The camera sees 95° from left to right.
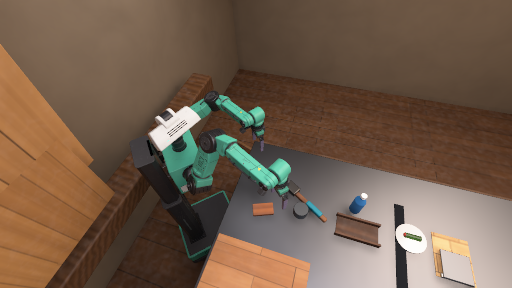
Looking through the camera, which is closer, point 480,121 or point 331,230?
point 331,230

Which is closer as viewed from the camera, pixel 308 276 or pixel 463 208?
pixel 308 276

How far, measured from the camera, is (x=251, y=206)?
139.2cm

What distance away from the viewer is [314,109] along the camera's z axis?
2.938 meters

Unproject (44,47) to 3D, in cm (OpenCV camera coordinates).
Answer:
(-96.7, -44.1, 107.8)

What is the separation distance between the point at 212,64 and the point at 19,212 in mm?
2215

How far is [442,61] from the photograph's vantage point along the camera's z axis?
8.447 feet

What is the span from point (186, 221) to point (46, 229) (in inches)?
27.92

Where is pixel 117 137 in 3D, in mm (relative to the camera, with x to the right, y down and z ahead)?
(-942, -44, 1604)

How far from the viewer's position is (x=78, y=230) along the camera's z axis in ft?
3.530

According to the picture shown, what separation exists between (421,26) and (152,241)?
10.790 feet

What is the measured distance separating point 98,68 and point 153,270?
1545 millimetres

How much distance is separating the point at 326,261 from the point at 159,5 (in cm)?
197.5

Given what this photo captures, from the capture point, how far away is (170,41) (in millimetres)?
1901

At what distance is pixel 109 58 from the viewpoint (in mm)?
1409

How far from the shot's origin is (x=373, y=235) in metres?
1.260

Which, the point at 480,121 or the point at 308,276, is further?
the point at 480,121

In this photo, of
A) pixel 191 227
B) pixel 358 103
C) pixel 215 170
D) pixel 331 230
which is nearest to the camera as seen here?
pixel 331 230

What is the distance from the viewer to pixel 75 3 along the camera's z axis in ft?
3.810

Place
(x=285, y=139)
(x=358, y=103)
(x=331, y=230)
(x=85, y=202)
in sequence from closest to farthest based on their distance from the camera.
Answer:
(x=85, y=202) < (x=331, y=230) < (x=285, y=139) < (x=358, y=103)

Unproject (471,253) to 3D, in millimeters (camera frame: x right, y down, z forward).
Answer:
(1095, 556, 1198)

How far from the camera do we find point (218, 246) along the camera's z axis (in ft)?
4.087

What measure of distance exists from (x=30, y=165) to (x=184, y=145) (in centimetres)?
53.5
